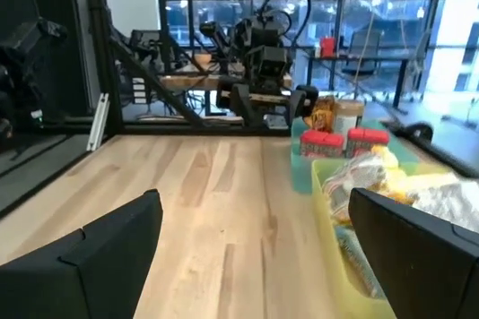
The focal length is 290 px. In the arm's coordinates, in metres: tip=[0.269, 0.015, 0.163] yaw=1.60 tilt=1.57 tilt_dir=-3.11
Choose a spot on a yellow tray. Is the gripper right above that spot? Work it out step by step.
Yellow tray: pixel (357, 306)
Going straight down, the gripper lands: below the picture
Offset right in the picture ≈ 0.084 m
Offset up in the picture ≈ 0.081 m
Picture right, in the arm's axes = (cos(yaw), sin(yaw)) = (cos(1.60), sin(1.60)) = (-0.029, 1.000)
Picture up, in the arm's axes = (-sin(yaw), cos(yaw)) = (-1.000, -0.029)
Move = offset right × picture right + offset up × picture up = 0.084 × (-0.029, 1.000) + 0.081 × (-1.000, -0.029) = (-0.083, 0.082) m
New position = tip + move = (0.269, 0.015) + (-0.083, 0.082) = (0.186, 0.097) m
Distance to move = √((-0.083)² + 0.082²) = 0.117 m
Lined up (within 0.02 m)? 0.117 ≥ 0.02, so no
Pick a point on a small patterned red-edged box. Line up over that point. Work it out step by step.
Small patterned red-edged box: pixel (321, 143)
Going straight down, the gripper lands: below the picture
Offset right in the picture ≈ 0.124 m
Offset up in the picture ≈ 0.348 m
Picture right, in the arm's axes = (cos(yaw), sin(yaw)) = (cos(1.60), sin(1.60)) = (-0.029, 1.000)
Picture up, in the arm's axes = (-sin(yaw), cos(yaw)) = (-1.000, -0.029)
Move = offset right × picture right + offset up × picture up = 0.124 × (-0.029, 1.000) + 0.348 × (-1.000, -0.029) = (-0.352, 0.114) m
New position = tip + move = (0.269, 0.015) + (-0.352, 0.114) = (-0.083, 0.129) m
Distance to move = √((-0.352)² + 0.114²) = 0.370 m
Lined up to begin with (within 0.02 m)? 0.370 ≥ 0.02, so no
